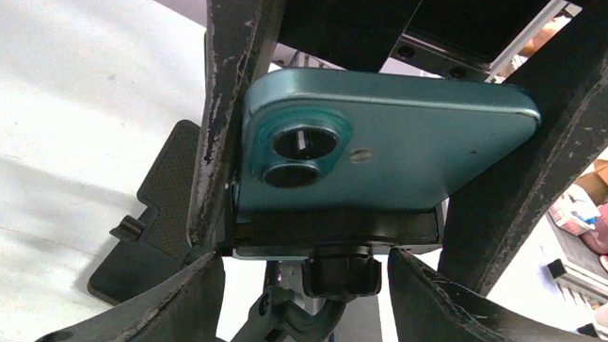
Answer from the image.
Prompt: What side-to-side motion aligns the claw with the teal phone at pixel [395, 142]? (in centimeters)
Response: 2.3 cm right

